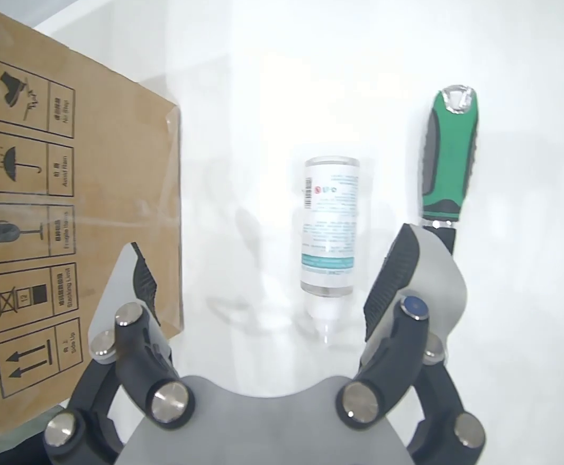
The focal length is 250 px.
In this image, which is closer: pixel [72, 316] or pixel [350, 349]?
pixel [72, 316]
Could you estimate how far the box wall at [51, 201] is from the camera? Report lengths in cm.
15
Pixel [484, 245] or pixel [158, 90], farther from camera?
pixel [158, 90]
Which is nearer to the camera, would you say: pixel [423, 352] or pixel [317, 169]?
pixel [423, 352]
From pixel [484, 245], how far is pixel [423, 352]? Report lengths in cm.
14
